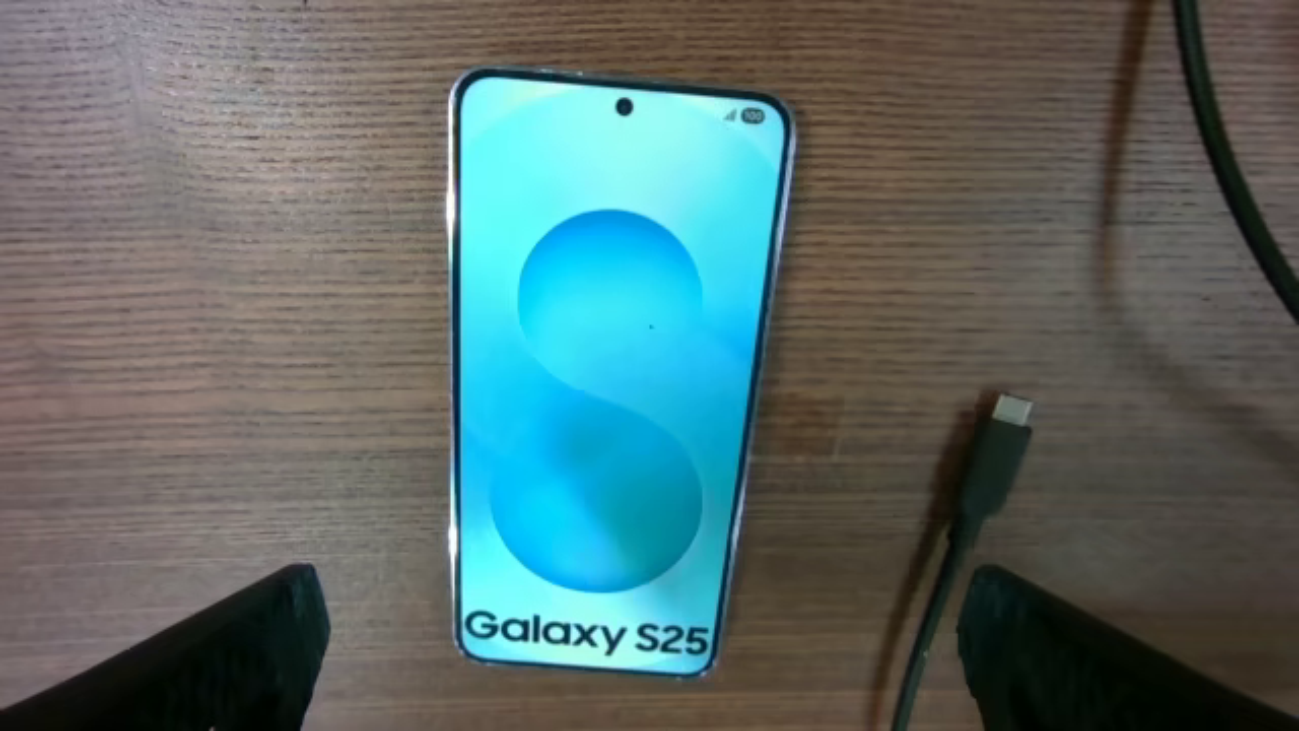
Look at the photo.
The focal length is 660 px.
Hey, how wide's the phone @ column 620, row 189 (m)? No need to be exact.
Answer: 0.07
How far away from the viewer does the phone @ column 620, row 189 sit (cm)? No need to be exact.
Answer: 14
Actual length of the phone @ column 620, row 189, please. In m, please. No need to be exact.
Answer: 0.14
